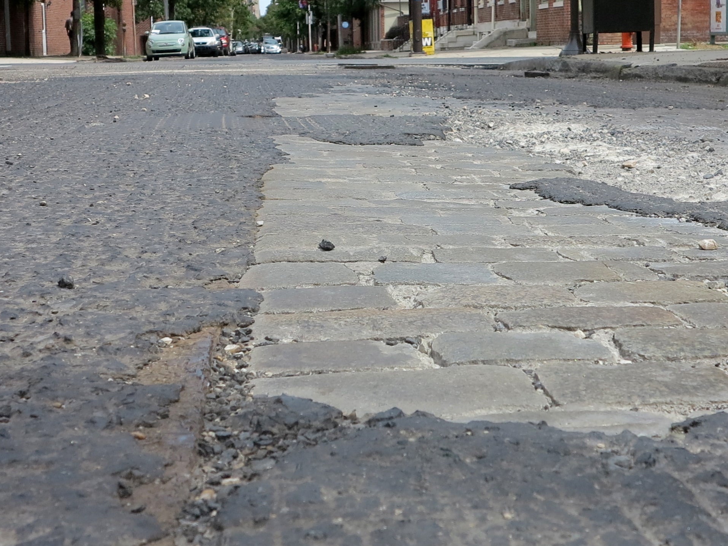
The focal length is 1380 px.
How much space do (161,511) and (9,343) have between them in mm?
1023

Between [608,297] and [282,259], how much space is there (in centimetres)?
93

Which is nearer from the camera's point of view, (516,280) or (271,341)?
(271,341)

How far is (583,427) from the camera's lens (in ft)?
7.08

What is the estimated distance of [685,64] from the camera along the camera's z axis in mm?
14728

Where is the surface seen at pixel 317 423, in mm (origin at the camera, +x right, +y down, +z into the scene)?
(-73, 238, 2187)

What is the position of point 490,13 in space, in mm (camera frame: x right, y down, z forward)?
(4010, -8226, 43272)

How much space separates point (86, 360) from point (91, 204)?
7.00 ft

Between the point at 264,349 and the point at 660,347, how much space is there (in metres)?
0.77

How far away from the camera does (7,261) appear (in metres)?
3.59

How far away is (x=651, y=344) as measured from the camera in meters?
2.72

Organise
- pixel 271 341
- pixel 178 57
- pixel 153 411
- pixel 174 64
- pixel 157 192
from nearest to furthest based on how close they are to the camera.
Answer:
pixel 153 411, pixel 271 341, pixel 157 192, pixel 174 64, pixel 178 57

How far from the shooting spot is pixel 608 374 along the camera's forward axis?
8.15ft

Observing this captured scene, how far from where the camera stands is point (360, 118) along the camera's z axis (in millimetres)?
8404

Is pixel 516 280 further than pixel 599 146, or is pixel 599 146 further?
pixel 599 146

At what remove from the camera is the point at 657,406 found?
2.27 metres

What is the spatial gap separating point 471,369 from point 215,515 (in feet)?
2.79

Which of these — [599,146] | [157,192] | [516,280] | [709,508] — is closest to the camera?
[709,508]

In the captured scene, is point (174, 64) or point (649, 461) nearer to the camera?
point (649, 461)

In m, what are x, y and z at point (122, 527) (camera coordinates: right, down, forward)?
(-0.30, 0.32, 1.75)

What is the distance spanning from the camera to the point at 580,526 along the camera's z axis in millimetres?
1740

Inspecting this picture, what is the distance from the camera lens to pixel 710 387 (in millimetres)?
2386

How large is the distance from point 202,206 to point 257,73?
1284 centimetres
